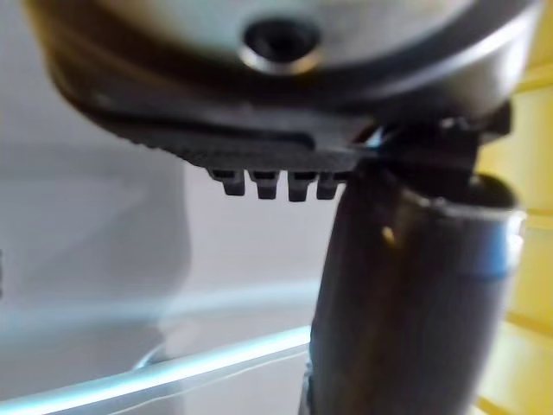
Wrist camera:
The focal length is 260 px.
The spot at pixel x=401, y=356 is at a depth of 0.054 metres.
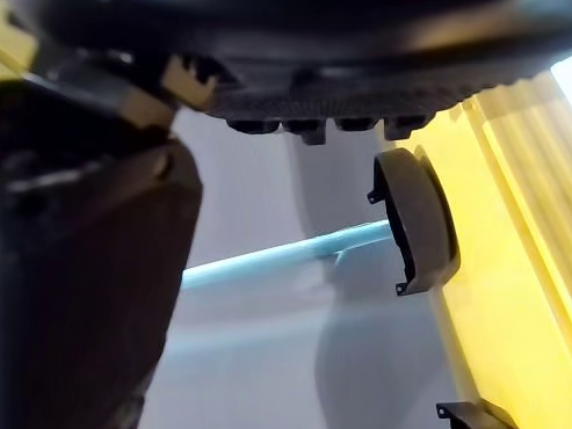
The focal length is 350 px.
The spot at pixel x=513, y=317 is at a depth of 0.194 metres.
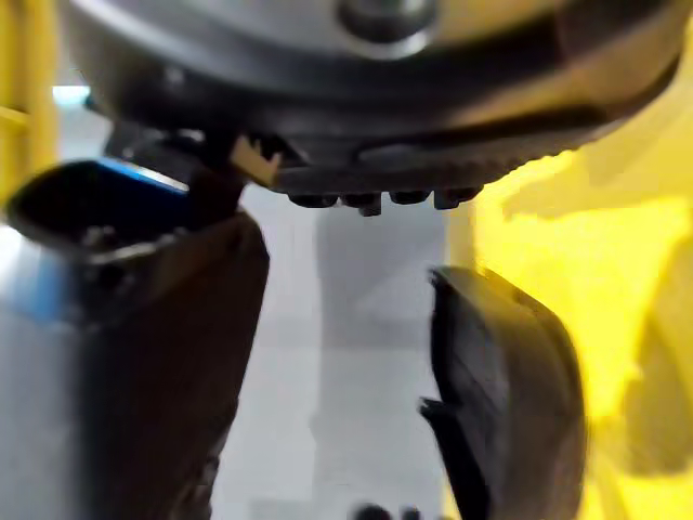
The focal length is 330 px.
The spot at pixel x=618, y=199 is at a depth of 0.121 metres.
